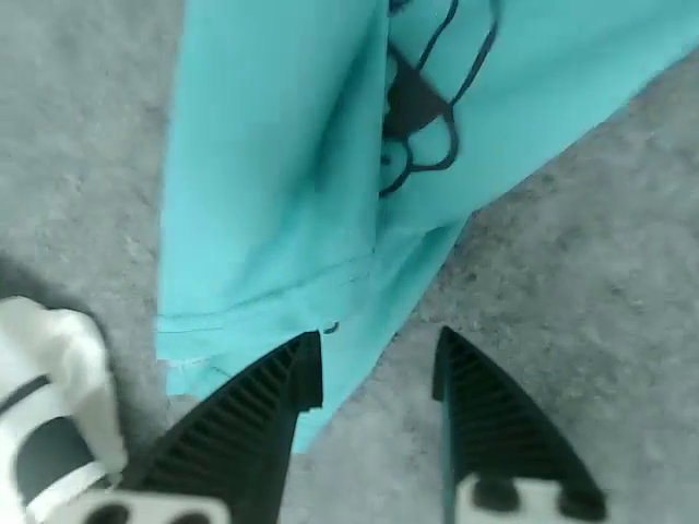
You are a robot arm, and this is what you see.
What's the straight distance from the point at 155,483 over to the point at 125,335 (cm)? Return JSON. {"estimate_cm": 16.0}
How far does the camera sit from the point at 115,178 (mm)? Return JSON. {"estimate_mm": 214}
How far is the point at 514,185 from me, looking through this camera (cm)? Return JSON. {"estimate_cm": 18.3}
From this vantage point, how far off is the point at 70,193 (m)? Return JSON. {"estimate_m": 0.218}
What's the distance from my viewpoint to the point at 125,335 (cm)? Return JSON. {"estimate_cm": 22.5}
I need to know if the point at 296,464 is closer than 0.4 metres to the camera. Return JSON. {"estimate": true}
